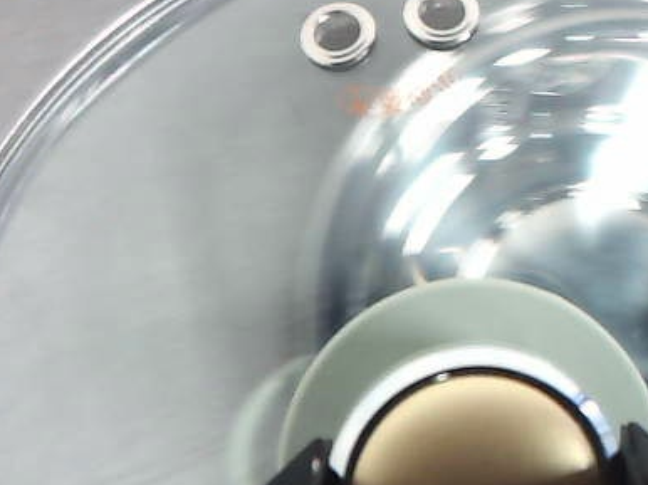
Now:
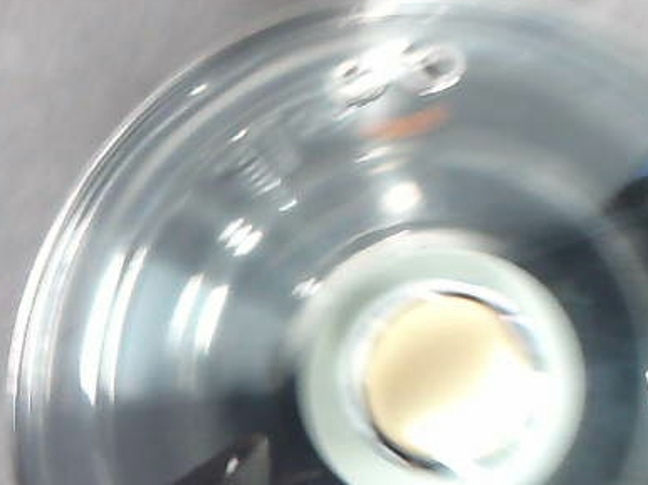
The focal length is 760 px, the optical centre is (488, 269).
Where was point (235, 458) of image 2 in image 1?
on the gripper
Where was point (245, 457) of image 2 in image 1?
on the gripper
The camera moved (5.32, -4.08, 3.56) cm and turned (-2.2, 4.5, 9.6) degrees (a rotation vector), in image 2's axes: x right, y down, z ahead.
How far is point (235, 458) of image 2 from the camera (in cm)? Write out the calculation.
In image 1: it moves with the camera, so can't triangulate
Depth by eye ≈ 11.4 cm
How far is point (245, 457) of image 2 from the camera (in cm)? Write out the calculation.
In image 1: it moves with the camera, so can't triangulate
Depth by eye ≈ 11.5 cm
